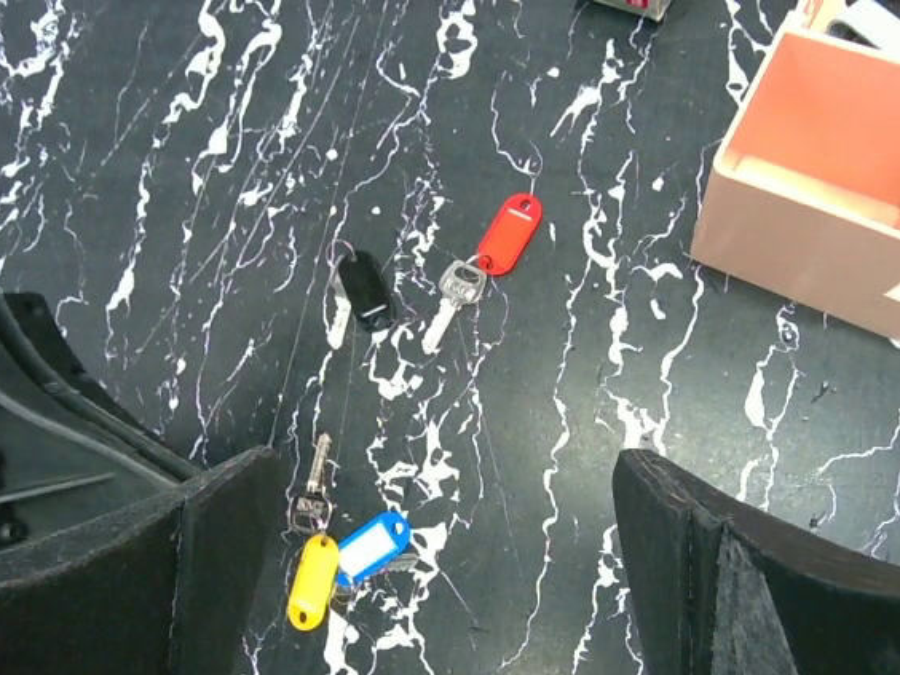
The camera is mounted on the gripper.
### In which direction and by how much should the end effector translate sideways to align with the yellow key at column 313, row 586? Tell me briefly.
0.076 m to the left.

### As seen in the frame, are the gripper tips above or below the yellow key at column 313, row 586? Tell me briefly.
In the frame, the gripper tips are above the yellow key at column 313, row 586.

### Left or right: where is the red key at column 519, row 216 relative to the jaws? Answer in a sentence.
For the red key at column 519, row 216, it's right.

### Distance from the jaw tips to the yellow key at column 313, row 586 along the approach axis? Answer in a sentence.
The yellow key at column 313, row 586 is 0.045 m ahead.

